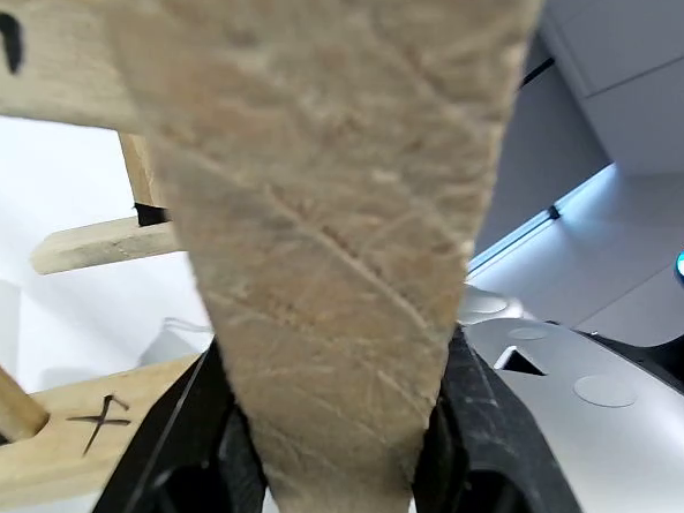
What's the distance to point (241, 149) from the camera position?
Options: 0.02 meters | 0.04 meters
0.04 meters
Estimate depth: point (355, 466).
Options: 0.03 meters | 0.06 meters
0.06 meters
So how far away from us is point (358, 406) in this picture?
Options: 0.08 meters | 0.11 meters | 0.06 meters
0.06 meters
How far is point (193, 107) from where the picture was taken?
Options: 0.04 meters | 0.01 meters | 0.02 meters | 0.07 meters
0.04 meters
